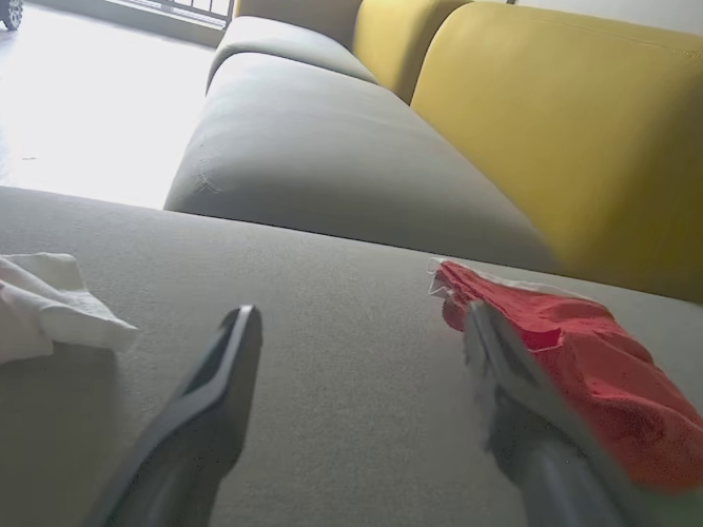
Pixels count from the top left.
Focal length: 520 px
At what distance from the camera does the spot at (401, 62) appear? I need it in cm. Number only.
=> 162.3
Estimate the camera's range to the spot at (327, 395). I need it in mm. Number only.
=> 302
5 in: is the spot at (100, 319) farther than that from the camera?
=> Yes
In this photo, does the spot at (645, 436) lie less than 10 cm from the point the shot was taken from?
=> No
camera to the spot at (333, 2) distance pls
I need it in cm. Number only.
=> 235.1
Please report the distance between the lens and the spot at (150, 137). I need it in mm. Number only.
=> 1595
